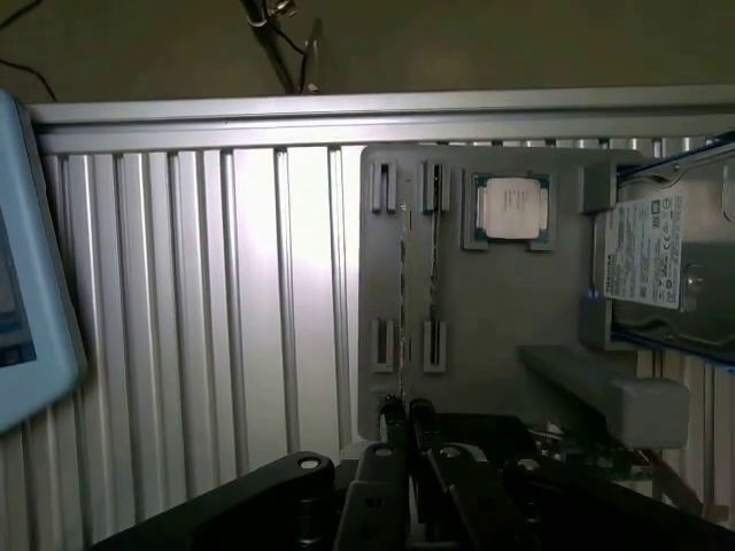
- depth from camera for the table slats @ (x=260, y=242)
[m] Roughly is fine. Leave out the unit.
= 0.33
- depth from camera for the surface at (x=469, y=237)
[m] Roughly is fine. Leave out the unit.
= 0.31
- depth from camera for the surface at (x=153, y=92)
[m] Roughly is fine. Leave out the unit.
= 1.19
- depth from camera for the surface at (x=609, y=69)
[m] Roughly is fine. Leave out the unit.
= 1.20
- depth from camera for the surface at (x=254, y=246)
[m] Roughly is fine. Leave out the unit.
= 0.33
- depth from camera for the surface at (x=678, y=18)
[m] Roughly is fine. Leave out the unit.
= 1.20
